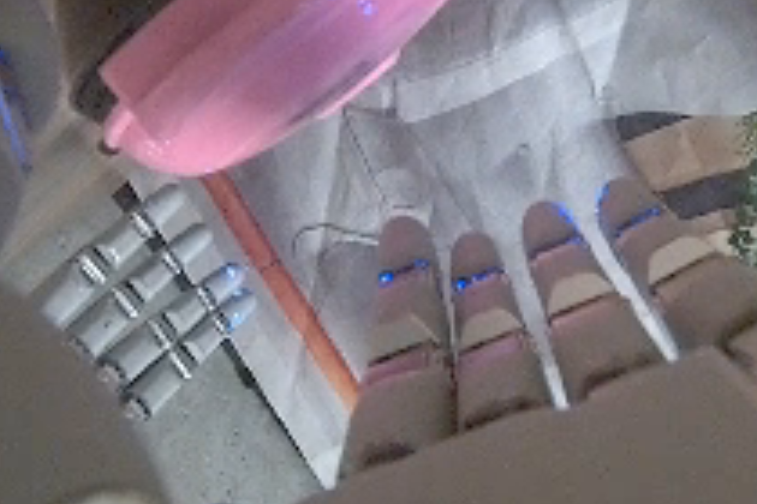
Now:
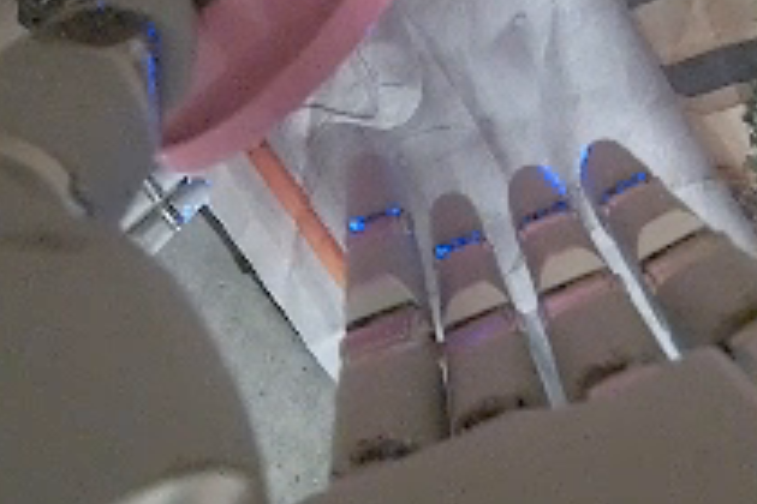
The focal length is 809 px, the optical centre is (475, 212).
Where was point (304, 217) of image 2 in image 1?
[311, 332]
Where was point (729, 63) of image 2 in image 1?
[715, 190]
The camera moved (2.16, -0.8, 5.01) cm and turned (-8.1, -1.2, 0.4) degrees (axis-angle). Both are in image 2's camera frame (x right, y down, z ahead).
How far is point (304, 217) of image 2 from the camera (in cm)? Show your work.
Match in image 1: (311, 332)
Lens distortion: small, but non-square pixels can throw off triangulation
Estimated depth ≈ 90.0 cm
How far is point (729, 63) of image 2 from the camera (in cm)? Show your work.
Match in image 1: (715, 190)
Lens distortion: small, but non-square pixels can throw off triangulation
Estimated depth ≈ 61.0 cm
